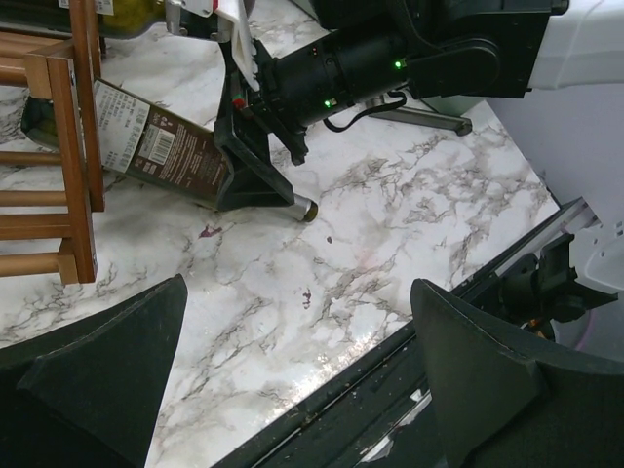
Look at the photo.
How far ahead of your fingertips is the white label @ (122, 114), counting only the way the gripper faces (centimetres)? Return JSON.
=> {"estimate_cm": 20.6}
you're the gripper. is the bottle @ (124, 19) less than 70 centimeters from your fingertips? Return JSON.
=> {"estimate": true}
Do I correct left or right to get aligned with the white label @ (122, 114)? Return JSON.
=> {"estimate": "left"}
